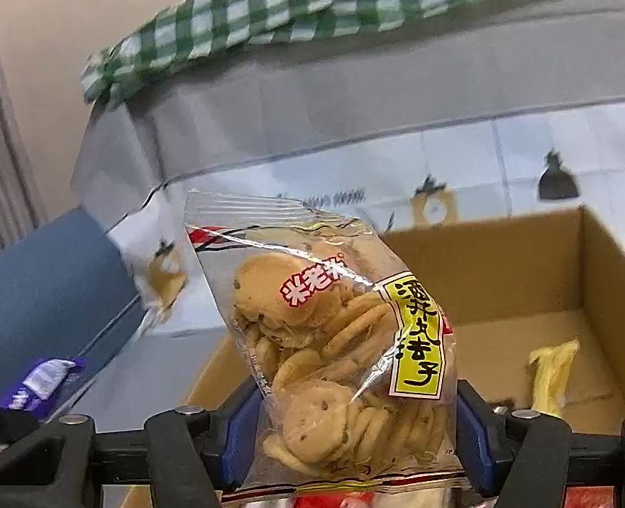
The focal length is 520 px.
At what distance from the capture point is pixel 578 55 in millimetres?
607

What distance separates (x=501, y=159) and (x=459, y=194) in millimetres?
72

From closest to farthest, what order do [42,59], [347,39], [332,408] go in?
1. [332,408]
2. [347,39]
3. [42,59]

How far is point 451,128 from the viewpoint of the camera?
0.671 meters

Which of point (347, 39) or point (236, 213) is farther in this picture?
point (347, 39)

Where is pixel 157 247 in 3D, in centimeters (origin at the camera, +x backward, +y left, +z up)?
(-74.0, 22.1, 0.9)

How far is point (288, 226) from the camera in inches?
5.43

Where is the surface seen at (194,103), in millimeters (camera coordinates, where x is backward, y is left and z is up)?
(-766, 180, 226)

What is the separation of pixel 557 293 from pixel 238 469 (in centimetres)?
43.5

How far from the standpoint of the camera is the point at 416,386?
4.51 inches

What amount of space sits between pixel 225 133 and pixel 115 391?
0.398 meters

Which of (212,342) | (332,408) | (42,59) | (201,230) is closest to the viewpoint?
(332,408)

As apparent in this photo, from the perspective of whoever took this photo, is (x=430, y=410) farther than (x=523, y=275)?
No

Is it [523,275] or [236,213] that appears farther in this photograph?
[523,275]

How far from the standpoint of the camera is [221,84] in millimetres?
754

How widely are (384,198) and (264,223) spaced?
23.06 inches

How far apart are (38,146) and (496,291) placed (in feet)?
3.480

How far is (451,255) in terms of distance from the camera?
467 millimetres

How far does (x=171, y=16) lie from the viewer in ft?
2.500

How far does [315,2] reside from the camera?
68.3 centimetres

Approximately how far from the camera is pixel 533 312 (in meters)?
0.471

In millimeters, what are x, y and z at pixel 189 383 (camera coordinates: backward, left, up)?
(-552, 134, -138)

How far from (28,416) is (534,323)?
1.370 feet
